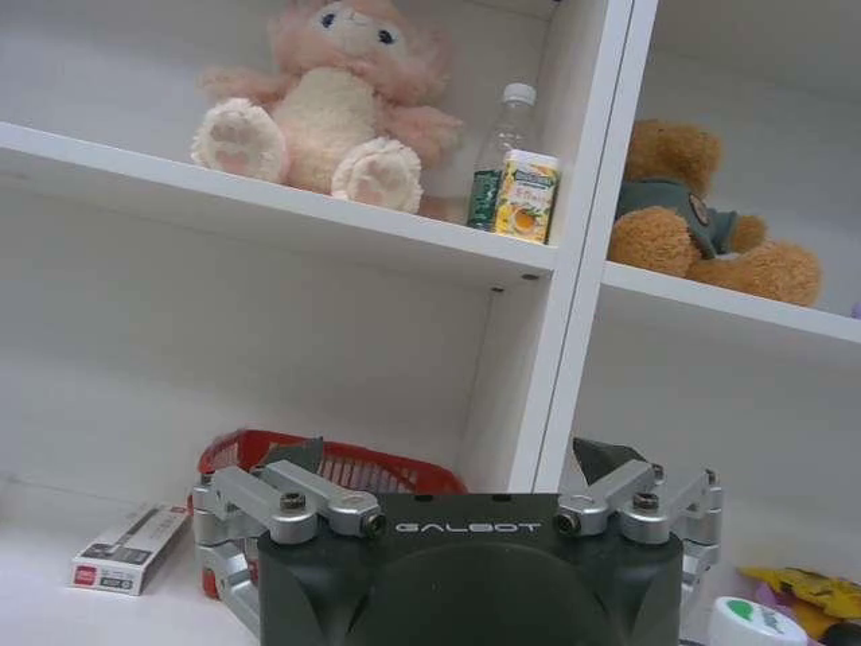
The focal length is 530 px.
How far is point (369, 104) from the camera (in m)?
0.509
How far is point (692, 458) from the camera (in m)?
0.657
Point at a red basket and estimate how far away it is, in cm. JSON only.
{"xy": [354, 467], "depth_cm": 60.9}
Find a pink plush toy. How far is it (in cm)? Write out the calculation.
Location: (342, 127)
Edges: (232, 68), (459, 121)
Size in the image = √((459 - 232)² + (121 - 68)²) = 233 px
Actual size ≈ 22.2 cm
Depth = focal length · actual size / size in the image = 530 · 22.2 / 233 = 50.5 cm
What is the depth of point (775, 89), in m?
0.671
